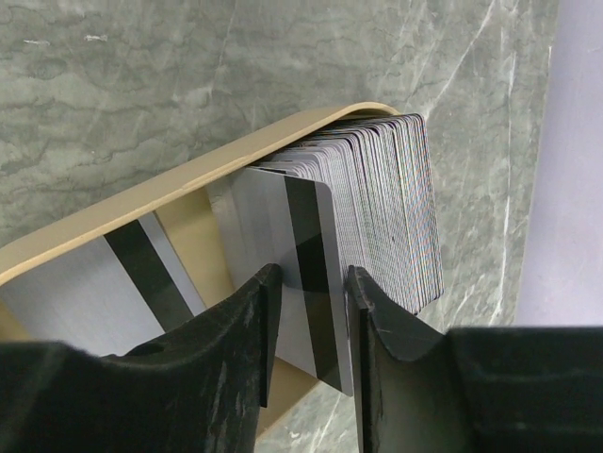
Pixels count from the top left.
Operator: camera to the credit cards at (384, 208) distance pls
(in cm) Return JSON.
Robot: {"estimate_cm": 16}
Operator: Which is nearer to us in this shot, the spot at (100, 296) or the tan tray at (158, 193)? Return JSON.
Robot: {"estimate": "tan tray at (158, 193)"}
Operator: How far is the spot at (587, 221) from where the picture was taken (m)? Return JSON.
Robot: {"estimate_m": 0.36}
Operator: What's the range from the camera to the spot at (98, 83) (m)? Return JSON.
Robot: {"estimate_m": 0.15}
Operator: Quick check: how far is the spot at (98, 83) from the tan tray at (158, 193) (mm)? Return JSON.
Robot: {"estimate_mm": 50}
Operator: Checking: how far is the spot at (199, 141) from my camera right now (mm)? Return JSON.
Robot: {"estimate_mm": 171}
